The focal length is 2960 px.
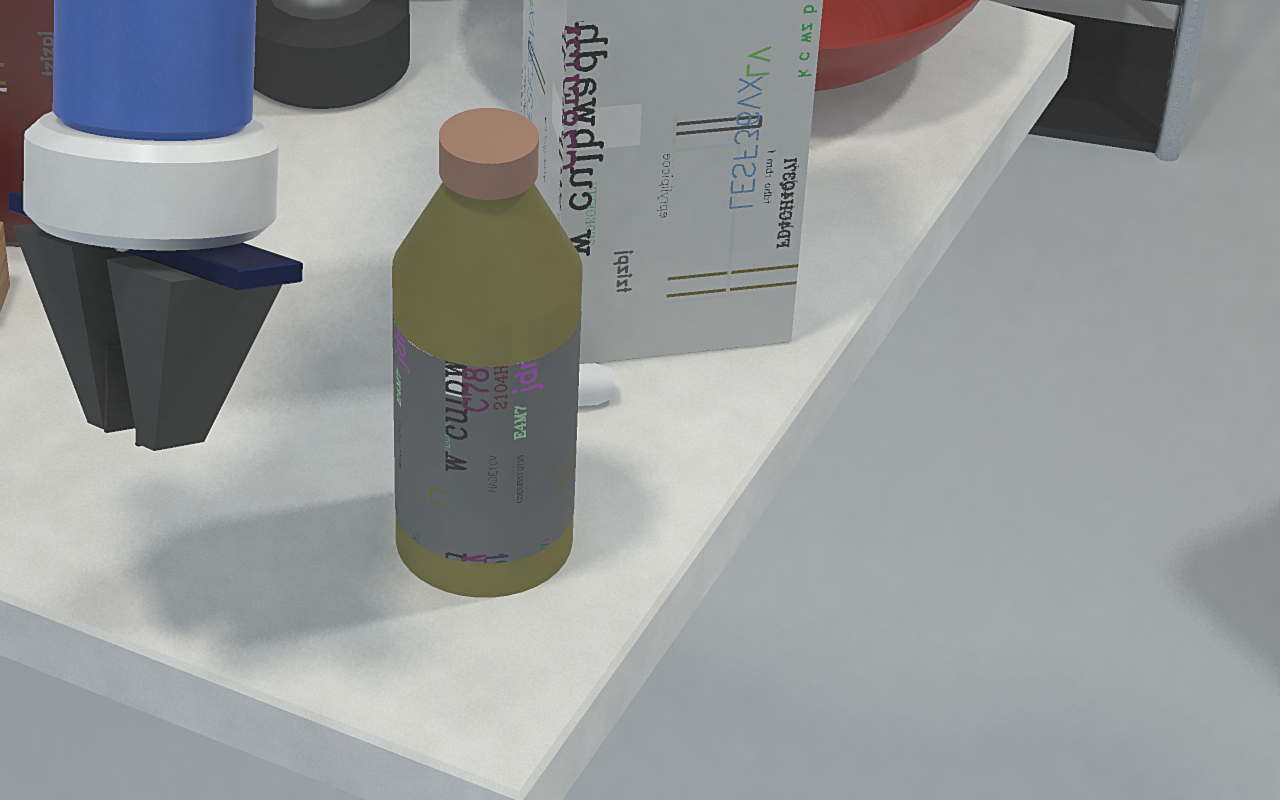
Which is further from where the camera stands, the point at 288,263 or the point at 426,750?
the point at 426,750

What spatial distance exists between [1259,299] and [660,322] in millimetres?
1590

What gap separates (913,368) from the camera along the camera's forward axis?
8.073ft

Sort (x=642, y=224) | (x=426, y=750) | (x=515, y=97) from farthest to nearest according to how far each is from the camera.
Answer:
(x=515, y=97)
(x=642, y=224)
(x=426, y=750)

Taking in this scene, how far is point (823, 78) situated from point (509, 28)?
5.92 inches

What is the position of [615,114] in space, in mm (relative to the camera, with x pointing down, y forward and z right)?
(-96, 996, -8)

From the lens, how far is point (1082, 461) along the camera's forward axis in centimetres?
237.5

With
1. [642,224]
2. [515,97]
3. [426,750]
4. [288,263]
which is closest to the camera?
[288,263]

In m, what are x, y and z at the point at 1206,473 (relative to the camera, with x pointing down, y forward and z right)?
(0.059, 2.370, 0.453)

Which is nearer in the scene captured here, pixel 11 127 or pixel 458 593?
pixel 458 593

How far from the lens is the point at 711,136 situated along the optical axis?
1011 millimetres

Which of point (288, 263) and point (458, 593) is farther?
point (458, 593)

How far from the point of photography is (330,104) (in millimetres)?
1178

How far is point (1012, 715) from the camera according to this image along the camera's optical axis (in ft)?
7.045

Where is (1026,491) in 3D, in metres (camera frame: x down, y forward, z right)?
(0.072, 2.344, 0.306)

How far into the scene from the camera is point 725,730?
2123 mm

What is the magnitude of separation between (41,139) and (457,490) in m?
0.183

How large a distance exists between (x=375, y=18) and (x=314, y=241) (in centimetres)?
11.0

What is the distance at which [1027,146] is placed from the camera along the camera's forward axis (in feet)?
8.943

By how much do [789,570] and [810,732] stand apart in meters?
0.173

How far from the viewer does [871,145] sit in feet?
3.870

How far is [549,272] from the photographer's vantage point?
900 millimetres

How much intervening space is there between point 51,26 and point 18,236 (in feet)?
0.620
